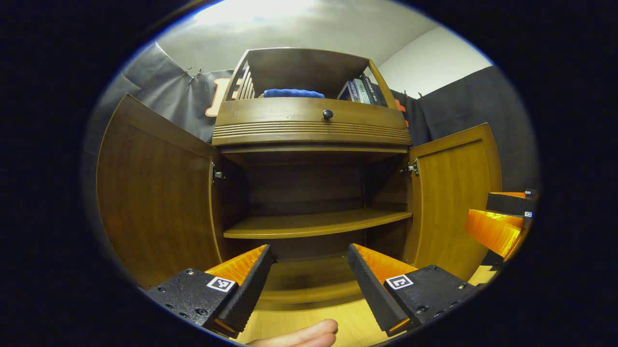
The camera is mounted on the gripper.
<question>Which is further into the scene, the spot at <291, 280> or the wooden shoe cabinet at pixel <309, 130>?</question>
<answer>the spot at <291, 280></answer>
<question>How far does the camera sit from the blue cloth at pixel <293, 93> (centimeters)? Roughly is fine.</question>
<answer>36 cm</answer>
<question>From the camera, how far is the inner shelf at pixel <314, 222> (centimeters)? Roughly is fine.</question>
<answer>41 cm</answer>
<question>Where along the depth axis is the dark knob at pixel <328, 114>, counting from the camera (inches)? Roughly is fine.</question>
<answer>13 in</answer>
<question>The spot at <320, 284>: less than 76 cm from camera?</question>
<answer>yes</answer>
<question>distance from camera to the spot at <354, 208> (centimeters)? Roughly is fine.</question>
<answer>66 cm</answer>
